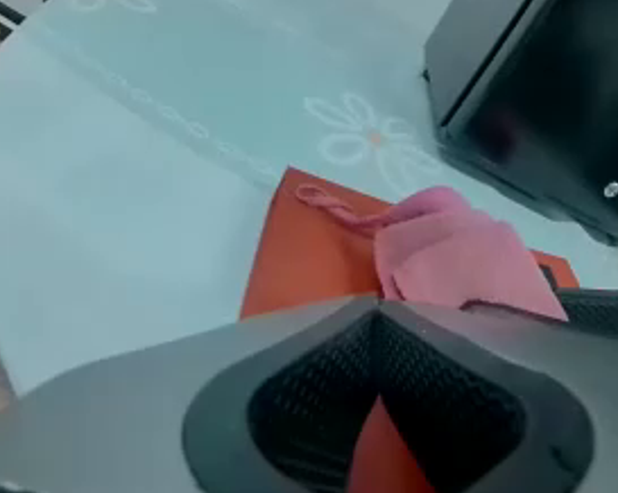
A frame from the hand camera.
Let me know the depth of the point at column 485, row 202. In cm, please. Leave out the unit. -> 32.6
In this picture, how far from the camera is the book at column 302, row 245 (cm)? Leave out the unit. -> 17.4
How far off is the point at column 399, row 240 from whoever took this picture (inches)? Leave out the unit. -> 6.2
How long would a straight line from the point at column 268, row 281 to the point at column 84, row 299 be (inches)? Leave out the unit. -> 3.3
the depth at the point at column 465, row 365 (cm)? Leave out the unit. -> 7.5
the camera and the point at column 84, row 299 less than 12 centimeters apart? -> no
